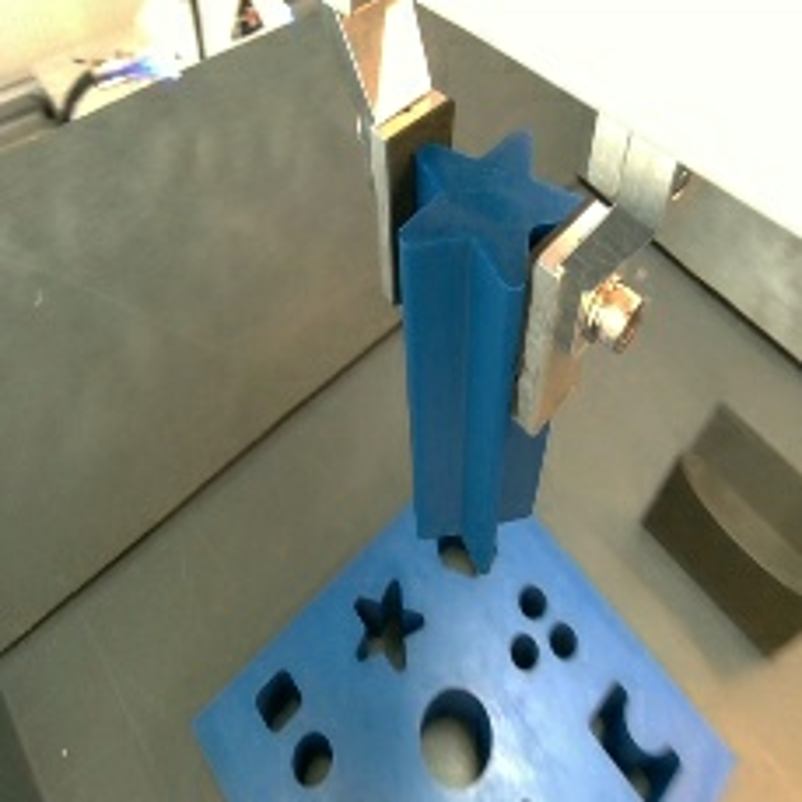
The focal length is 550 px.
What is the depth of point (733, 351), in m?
0.539
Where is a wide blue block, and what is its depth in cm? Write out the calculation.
Position in the image: (593, 761)
Endpoints: (218, 698), (684, 698)
Apparent span = 684 - 218 = 466 px
Actual span ≈ 28.0 cm
Distance = focal length * actual span / apparent span = 550 * 28.0 / 466 = 33.0 cm
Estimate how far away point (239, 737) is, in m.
0.309
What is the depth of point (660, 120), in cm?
7.2
